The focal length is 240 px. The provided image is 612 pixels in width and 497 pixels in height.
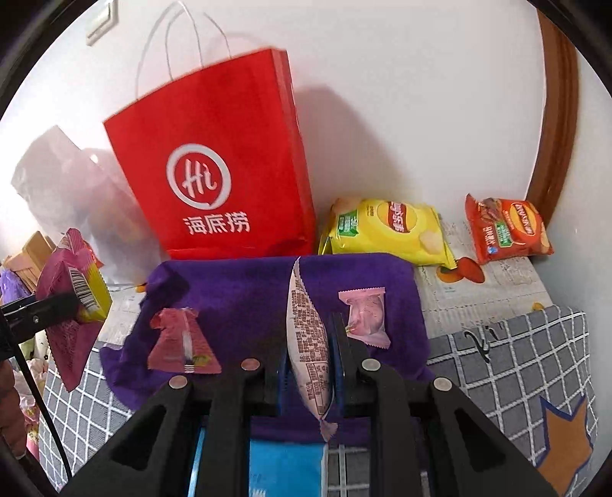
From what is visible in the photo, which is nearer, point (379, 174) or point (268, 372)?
point (268, 372)

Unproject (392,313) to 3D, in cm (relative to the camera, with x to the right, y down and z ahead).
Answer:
(8.7, 5.7, 23.8)

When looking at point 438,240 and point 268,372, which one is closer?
point 268,372

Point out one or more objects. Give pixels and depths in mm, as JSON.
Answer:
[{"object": "slim packet", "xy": [308, 337], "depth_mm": 90}]

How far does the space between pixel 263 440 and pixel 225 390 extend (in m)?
0.119

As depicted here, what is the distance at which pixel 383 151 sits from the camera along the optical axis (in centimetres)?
31.8

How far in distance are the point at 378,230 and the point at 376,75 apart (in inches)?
8.75

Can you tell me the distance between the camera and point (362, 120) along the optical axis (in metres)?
0.289

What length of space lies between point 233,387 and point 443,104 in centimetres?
40.2

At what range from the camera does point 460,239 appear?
33.9cm

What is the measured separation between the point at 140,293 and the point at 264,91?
0.363 metres

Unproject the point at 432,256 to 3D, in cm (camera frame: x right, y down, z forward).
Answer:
(16.1, -0.5, 28.3)

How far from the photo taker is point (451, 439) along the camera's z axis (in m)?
0.039

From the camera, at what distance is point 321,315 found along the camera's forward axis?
0.259 meters

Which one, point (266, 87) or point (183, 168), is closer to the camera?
point (266, 87)

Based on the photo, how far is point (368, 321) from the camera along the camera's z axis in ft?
0.744

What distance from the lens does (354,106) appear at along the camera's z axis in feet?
0.905

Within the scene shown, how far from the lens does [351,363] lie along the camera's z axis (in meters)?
0.077
